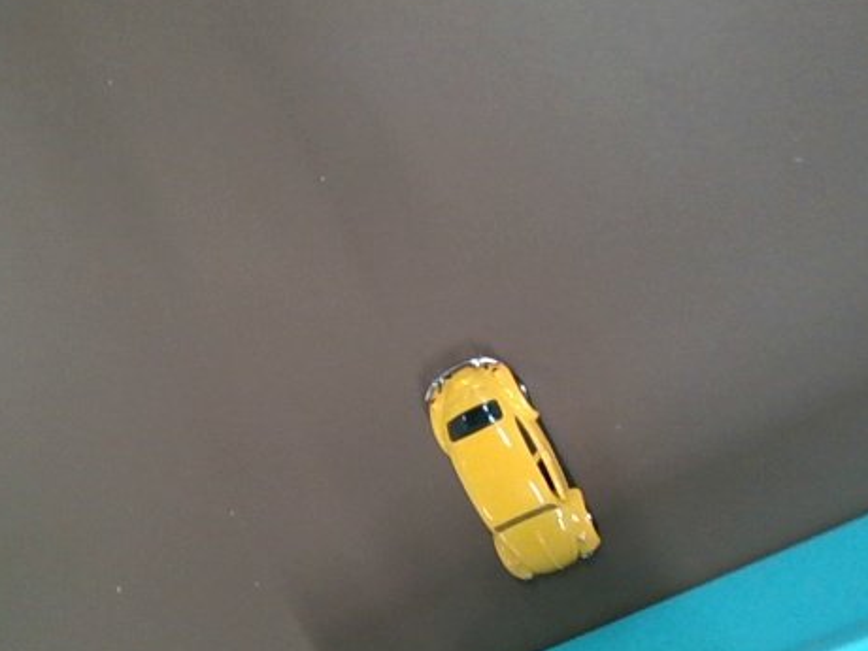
1. The yellow beetle car: how wide? Round it.
4 cm.
2. Can u tell how long the yellow beetle car is
Round it.
11 cm.
3. Depth estimate for the yellow beetle car, please. Round it.
33 cm.
